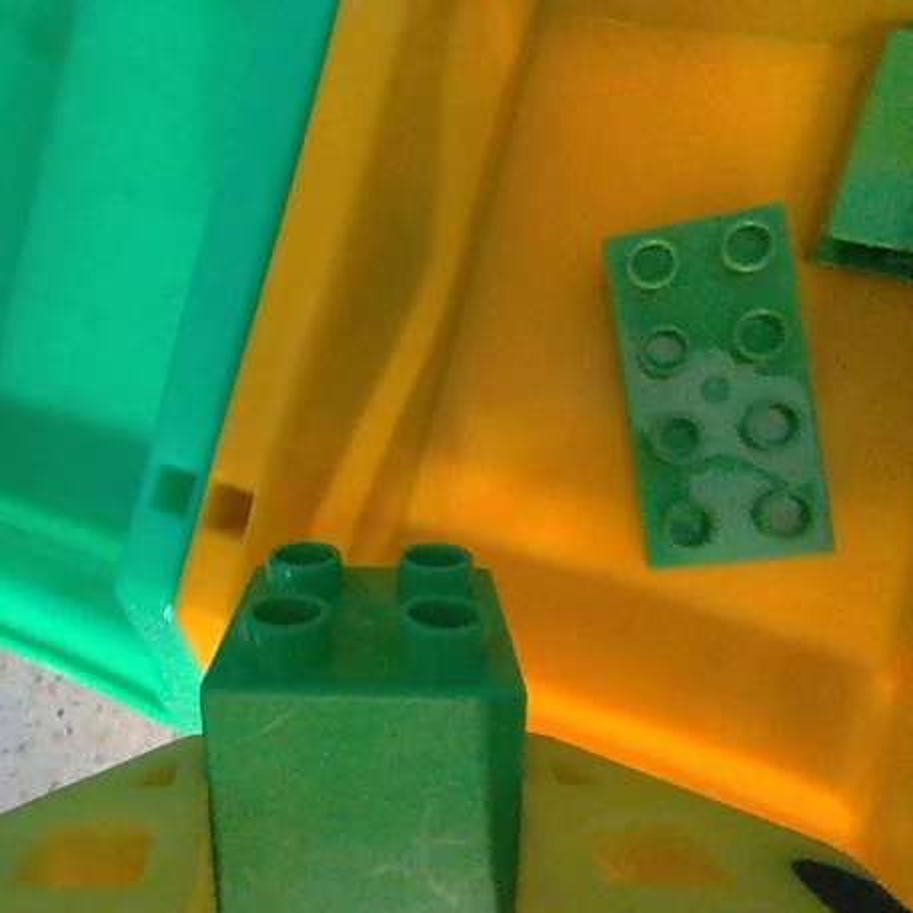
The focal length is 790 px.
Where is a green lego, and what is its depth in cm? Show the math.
Location: (733, 485)
Edge pixels: (694, 220), (742, 559)
Apparent span = √((742 − 694)² + (559 − 220)²) = 342 px
True span ≈ 6.2 cm
Distance = focal length × true span / apparent span = 790 × 6.2 / 342 = 14.3 cm
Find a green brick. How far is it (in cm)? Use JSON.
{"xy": [909, 219], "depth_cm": 13.6}
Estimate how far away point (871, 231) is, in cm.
13.8
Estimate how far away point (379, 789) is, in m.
0.075
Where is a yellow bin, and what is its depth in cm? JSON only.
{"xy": [429, 395], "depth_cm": 16.3}
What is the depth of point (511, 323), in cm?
17.0
